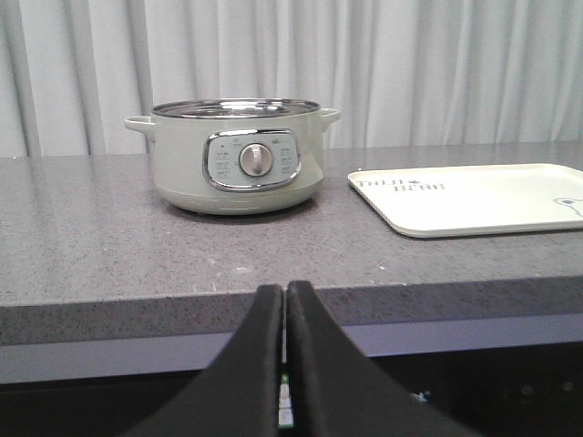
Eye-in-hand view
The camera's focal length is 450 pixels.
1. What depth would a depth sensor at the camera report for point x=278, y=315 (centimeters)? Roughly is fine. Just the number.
10
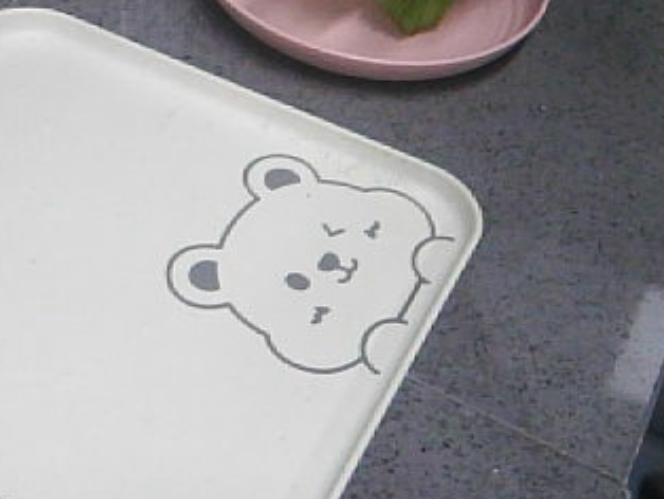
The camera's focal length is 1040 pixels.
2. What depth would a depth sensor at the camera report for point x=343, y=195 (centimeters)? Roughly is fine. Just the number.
48
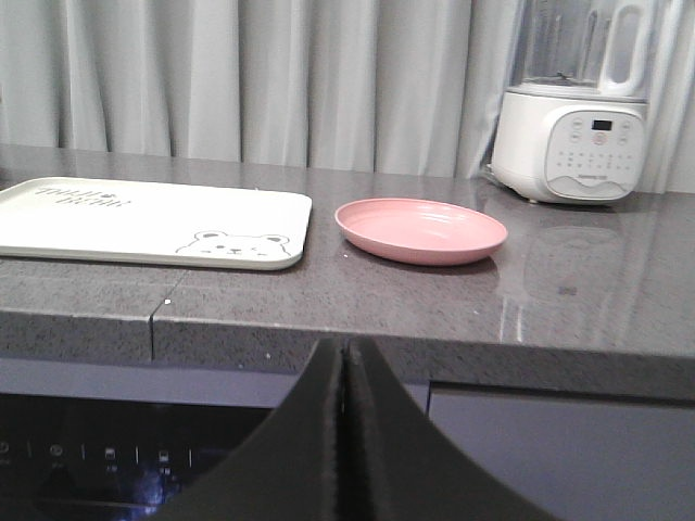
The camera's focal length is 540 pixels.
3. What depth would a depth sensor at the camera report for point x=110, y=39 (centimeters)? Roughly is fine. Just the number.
98
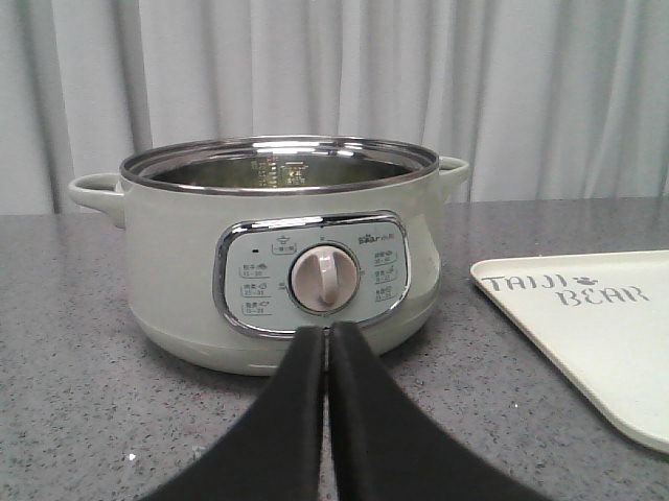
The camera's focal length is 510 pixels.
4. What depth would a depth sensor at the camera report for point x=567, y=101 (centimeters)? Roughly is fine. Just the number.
78
